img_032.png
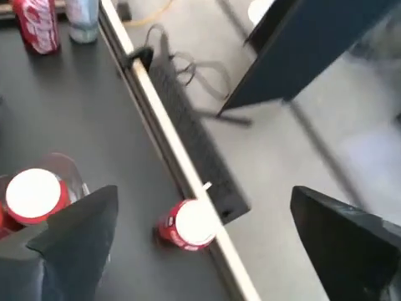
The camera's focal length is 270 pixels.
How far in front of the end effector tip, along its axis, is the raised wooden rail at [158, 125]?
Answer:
about 39.7 cm
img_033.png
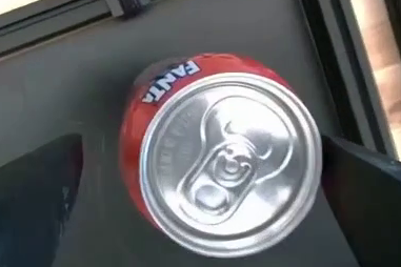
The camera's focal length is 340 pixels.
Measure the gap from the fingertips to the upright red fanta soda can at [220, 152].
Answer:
about 1.4 cm
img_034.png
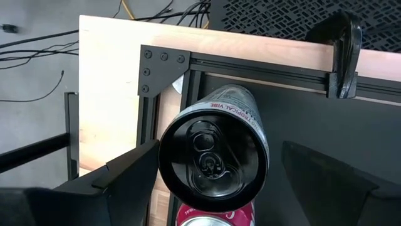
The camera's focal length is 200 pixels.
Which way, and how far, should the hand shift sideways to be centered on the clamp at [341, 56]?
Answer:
12.1 cm to the right
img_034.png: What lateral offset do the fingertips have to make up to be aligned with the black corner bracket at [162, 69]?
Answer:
5.6 cm to the left
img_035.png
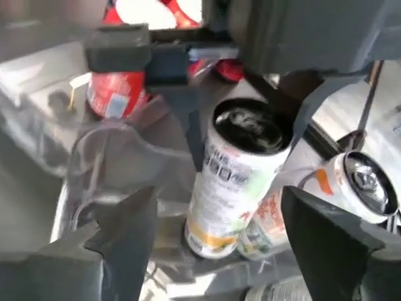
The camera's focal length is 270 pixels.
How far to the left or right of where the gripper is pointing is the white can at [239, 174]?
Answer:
1.9 cm to the right
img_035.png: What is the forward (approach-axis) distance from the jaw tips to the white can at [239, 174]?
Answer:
about 6.0 cm
